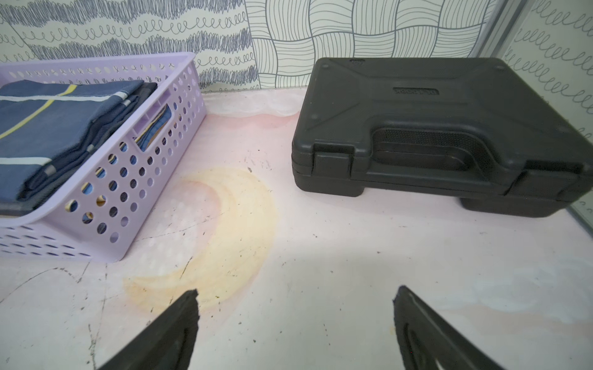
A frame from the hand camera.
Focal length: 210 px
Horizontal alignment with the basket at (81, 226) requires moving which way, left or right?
Left
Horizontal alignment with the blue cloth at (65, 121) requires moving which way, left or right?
Left
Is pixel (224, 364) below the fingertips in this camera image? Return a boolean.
True
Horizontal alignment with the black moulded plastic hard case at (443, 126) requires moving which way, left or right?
Right
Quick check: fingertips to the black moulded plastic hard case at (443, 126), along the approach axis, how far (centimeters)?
Roughly 12.8cm
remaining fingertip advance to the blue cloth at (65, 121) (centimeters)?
Roughly 16.6cm
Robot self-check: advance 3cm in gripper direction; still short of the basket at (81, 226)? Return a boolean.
True
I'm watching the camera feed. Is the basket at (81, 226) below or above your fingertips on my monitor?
Above
